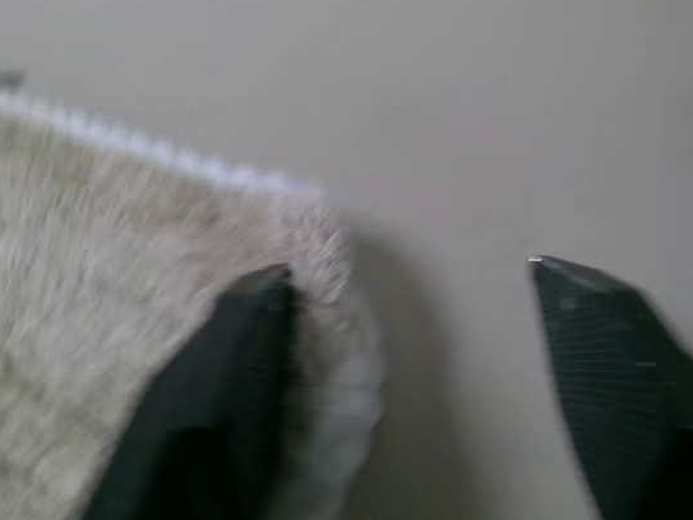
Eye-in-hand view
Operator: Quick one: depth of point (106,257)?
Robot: 11 cm.
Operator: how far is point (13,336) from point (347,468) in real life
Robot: 7 cm.
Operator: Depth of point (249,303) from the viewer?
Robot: 8 cm.
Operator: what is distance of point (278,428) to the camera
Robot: 8 cm.
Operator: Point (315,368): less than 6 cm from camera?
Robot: No.
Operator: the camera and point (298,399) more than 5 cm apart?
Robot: Yes.
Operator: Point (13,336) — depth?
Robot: 10 cm.
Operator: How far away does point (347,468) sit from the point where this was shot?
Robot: 9 cm.
